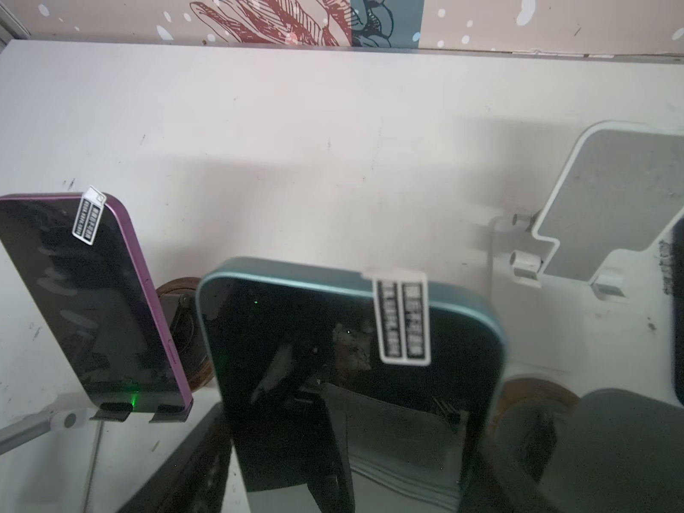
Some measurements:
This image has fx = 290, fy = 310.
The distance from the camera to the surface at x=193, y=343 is 0.235 metres.
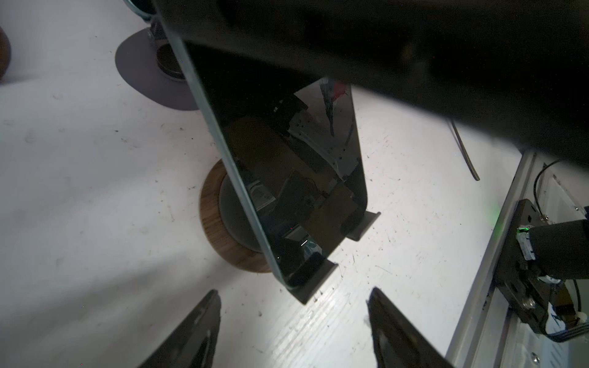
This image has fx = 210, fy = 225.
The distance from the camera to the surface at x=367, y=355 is 0.156 metres.
